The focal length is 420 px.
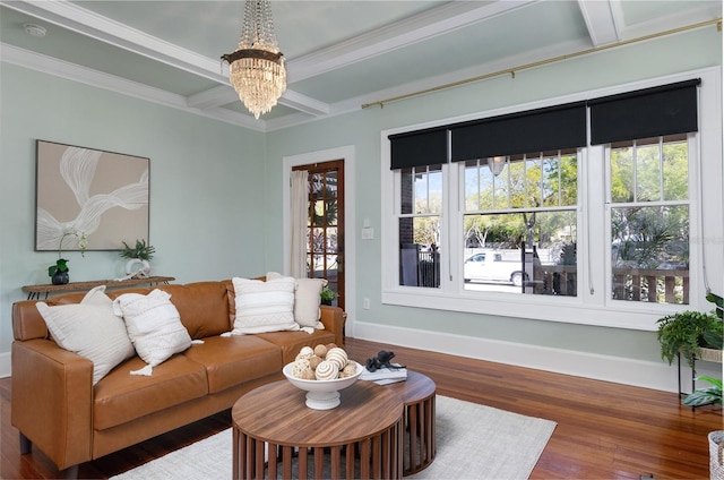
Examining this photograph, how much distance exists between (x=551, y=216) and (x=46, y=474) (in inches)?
157

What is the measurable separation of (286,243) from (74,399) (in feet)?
13.1

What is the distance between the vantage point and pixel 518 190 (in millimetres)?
4023

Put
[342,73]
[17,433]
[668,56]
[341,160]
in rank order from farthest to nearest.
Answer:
[341,160], [342,73], [668,56], [17,433]

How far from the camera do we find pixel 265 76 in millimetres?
2699

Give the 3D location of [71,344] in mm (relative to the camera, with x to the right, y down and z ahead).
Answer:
(-1482, 534, 2133)

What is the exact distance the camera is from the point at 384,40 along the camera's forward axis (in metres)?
3.60

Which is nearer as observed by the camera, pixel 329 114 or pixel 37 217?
pixel 37 217

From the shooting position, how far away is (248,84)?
106 inches

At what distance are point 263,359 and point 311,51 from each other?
2.87 m

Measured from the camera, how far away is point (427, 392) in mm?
2193

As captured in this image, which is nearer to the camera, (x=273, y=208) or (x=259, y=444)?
(x=259, y=444)

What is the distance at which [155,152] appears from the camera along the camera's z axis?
4.79 m

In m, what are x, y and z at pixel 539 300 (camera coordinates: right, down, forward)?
(1.63, 0.56, 3.85)

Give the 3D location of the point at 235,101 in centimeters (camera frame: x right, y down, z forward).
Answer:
(-150, -165, 498)

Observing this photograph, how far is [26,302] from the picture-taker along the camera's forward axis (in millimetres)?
2336

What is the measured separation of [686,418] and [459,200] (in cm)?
251

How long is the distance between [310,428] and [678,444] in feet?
7.20

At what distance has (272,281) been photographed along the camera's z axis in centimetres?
346

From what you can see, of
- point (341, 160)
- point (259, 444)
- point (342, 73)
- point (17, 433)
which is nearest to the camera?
point (259, 444)

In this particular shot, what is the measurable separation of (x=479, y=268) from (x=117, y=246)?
149 inches

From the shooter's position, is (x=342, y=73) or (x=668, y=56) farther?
(x=342, y=73)

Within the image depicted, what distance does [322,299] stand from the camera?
4.68 m
